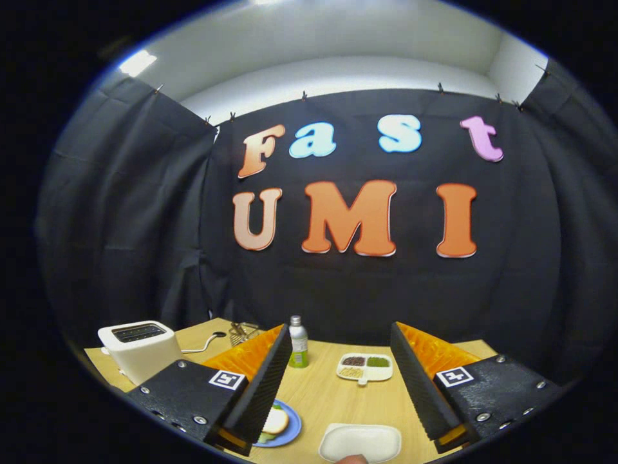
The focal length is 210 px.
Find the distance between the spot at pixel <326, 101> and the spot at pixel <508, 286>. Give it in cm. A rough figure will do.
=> 127
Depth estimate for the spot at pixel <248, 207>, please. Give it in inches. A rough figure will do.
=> 40
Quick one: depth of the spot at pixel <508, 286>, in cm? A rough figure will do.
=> 50
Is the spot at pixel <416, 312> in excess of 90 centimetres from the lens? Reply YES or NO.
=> NO
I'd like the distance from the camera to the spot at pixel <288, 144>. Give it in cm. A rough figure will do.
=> 94
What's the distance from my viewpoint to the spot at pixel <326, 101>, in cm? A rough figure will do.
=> 89
